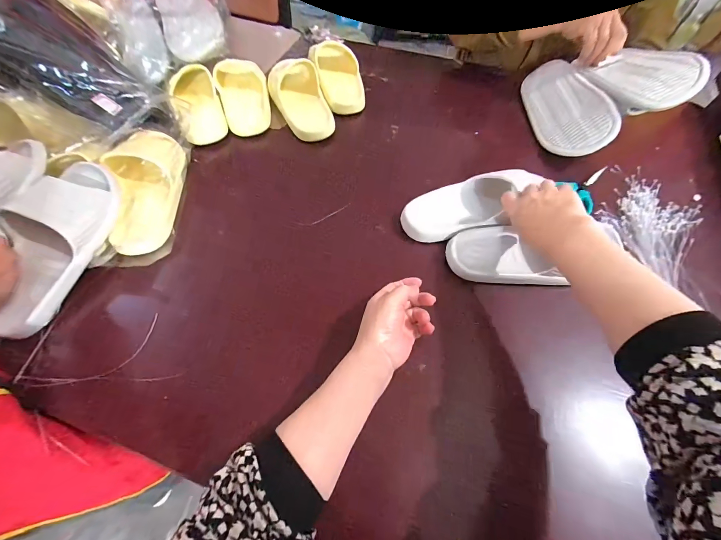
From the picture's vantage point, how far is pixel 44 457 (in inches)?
14.24

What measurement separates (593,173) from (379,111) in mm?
428

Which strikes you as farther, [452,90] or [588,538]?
[452,90]

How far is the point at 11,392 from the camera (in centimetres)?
34.3

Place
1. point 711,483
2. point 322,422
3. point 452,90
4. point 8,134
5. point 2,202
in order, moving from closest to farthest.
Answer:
point 711,483 → point 322,422 → point 2,202 → point 8,134 → point 452,90

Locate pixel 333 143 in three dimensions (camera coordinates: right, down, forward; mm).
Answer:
(-56, -262, 645)

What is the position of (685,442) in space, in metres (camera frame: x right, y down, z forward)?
(0.218, 0.116, 0.210)

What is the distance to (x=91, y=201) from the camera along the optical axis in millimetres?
452

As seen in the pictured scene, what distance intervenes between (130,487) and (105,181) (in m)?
0.47

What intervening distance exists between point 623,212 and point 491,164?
232 mm

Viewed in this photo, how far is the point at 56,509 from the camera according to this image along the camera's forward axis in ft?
1.29

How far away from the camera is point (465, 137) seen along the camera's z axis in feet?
2.10

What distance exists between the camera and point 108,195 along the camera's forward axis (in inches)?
18.29

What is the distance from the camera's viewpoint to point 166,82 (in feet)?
2.10

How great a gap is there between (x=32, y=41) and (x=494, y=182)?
76.7cm

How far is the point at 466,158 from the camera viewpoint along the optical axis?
617 millimetres

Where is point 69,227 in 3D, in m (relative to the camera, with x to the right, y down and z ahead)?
(-0.391, -0.057, 0.420)

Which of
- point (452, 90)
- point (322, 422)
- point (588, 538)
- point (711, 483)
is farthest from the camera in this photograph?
point (452, 90)

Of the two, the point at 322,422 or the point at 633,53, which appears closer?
the point at 322,422

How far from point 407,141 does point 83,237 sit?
559mm

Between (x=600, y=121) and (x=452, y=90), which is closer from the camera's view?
(x=600, y=121)

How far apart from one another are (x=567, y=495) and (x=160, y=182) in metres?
0.82

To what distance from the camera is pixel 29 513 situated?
0.36 metres
